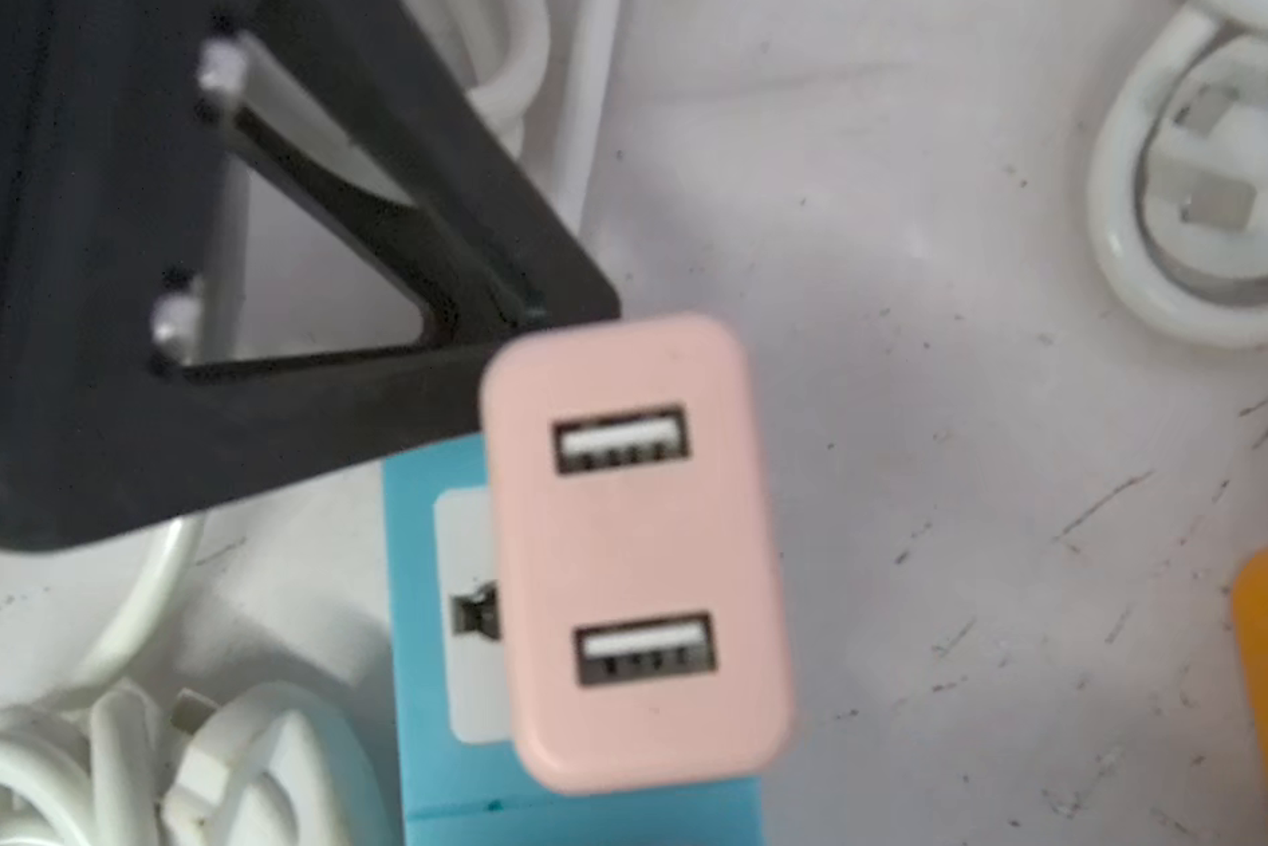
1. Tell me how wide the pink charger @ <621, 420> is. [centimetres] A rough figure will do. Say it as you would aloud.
Three centimetres
